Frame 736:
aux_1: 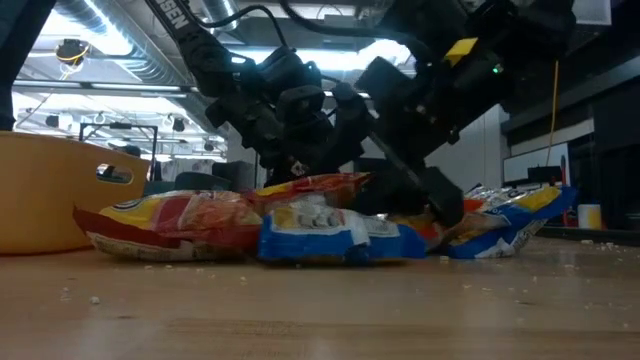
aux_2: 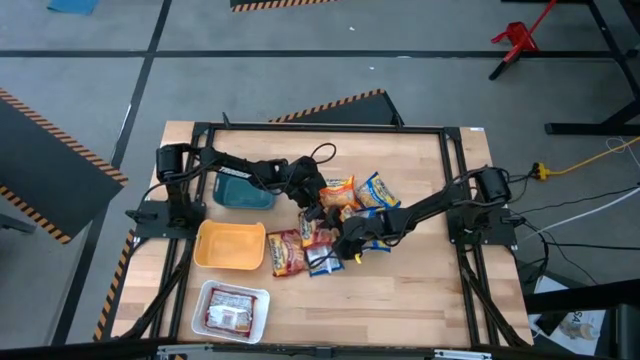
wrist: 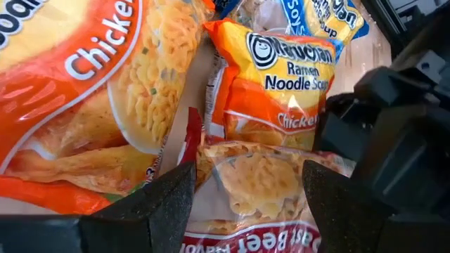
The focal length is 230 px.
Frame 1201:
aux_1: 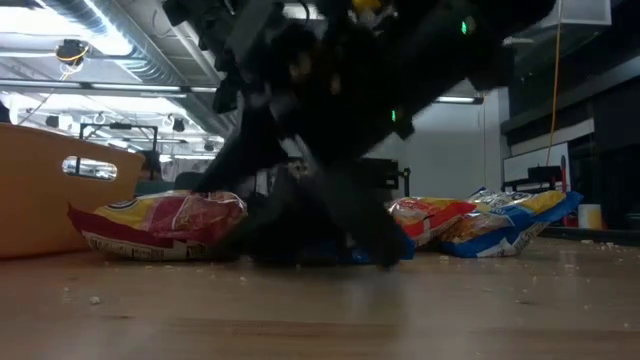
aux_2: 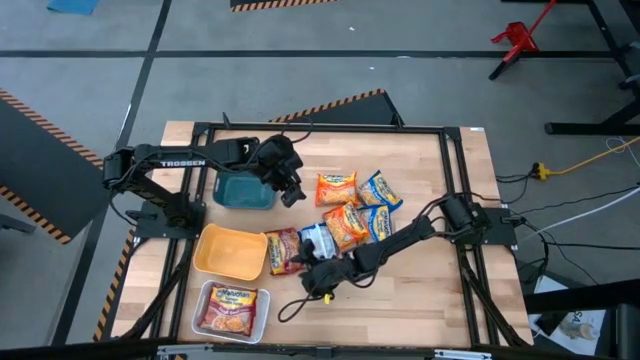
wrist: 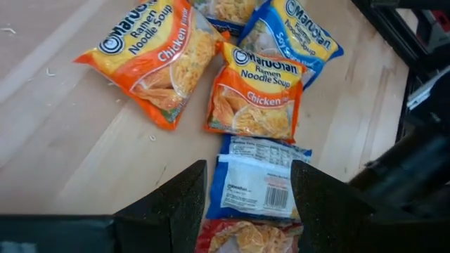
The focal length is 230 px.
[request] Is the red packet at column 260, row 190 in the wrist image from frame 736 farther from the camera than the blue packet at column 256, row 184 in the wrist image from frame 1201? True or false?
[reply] false
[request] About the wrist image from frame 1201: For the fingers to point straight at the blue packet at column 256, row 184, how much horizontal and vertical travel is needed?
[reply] 2.7 cm right; 10.8 cm down
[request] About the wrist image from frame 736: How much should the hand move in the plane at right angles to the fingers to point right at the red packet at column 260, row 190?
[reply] 0.7 cm right; 1.5 cm down
